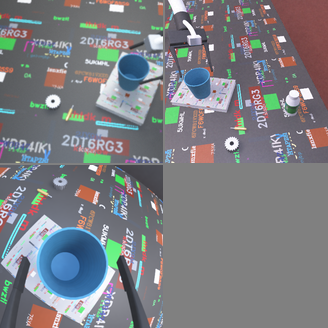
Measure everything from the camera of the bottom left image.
Operator: Is the gear left or right of the gripper, and by how much in cm?
Robot: Left: 3.5 cm.
Operator: From fingertips to the cup, what's the distance in cm?
Robot: 9.4 cm.
Operator: Current distance from fingertips to the plug in cm?
Robot: 22.3 cm.
